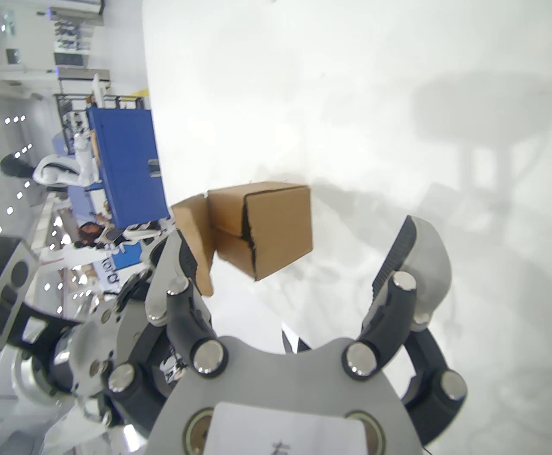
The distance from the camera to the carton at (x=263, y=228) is 18.1 centimeters.
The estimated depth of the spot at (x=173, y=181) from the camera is 56.5 centimeters.
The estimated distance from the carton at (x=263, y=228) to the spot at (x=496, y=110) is 17.0 centimeters.
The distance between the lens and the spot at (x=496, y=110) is 10.9 centimeters.
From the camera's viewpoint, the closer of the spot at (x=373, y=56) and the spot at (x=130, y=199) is the spot at (x=373, y=56).
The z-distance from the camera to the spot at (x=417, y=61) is 13.1 centimeters.
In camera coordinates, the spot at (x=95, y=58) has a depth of 418.8 centimeters.
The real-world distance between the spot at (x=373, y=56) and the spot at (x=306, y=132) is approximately 8.0 centimeters.
